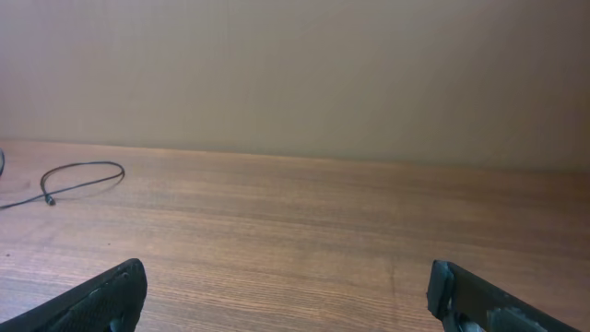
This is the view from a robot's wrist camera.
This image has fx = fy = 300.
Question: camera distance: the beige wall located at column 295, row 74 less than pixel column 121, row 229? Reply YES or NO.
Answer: NO

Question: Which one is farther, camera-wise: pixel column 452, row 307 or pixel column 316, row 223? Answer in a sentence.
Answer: Pixel column 316, row 223 is deeper.

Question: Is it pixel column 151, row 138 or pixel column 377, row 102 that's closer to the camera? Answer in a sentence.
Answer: It looks like pixel column 377, row 102 is nearer.

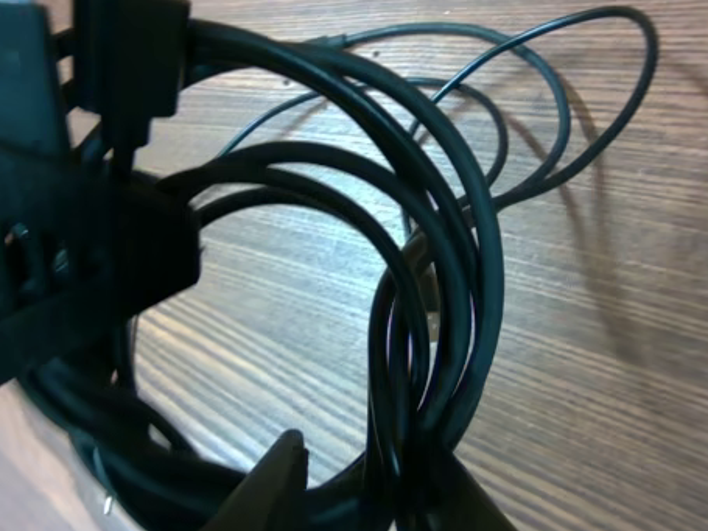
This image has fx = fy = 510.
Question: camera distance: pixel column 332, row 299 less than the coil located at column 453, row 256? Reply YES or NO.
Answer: NO

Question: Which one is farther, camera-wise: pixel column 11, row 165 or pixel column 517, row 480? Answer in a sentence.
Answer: Pixel column 517, row 480 is deeper.

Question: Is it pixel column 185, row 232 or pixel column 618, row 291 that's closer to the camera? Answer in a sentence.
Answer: It looks like pixel column 185, row 232 is nearer.

